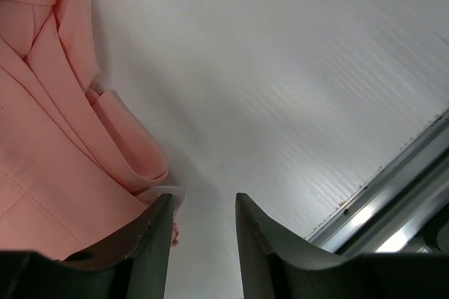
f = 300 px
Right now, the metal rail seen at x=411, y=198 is 133 mm from the gripper tips.
